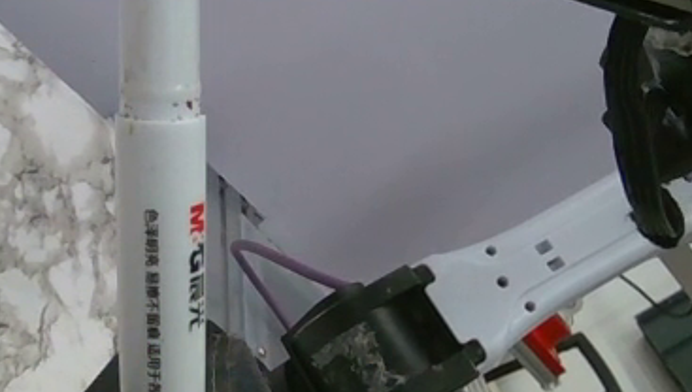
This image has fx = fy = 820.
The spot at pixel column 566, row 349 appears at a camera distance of 1.972 m.
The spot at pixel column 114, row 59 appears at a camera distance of 0.644 m.
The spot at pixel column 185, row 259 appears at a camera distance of 0.090 m.
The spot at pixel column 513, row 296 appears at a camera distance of 0.433 m.
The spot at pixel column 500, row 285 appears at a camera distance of 0.438 m.
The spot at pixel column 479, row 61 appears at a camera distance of 0.696 m.
